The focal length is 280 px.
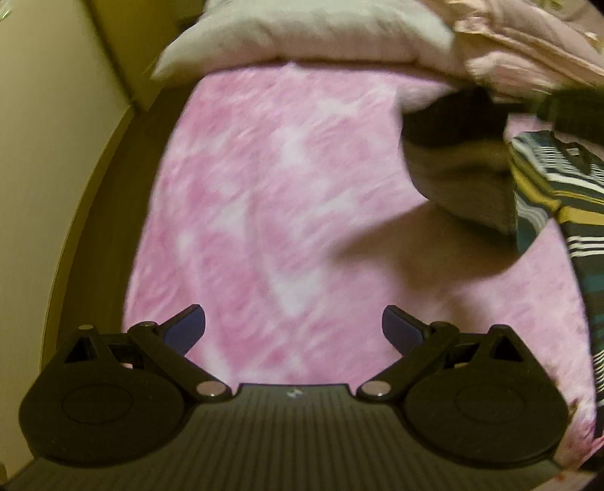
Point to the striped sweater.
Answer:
[558, 196]

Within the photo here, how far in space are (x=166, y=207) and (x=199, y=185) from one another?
0.05m

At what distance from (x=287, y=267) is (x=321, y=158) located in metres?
0.18

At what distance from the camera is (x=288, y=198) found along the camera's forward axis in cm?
35.0

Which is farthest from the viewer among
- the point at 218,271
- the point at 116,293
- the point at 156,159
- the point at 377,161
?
the point at 156,159

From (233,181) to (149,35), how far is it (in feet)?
5.46

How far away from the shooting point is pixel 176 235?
1.036 ft

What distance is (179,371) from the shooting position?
0.221 ft

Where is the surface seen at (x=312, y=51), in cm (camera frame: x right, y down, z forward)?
(2.7, -40.5, 48.6)

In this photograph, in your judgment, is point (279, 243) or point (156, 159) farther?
point (156, 159)

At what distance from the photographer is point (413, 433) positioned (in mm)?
46

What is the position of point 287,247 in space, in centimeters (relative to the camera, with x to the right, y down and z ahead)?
(-1.3, 0.2, 31.5)

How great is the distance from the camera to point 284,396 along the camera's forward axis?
0.06 meters

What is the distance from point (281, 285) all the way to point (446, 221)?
22.4cm

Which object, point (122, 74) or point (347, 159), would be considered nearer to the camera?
point (347, 159)

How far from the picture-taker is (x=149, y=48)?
1222 mm

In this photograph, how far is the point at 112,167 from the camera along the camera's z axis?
117.9 cm

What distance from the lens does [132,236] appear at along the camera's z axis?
986mm
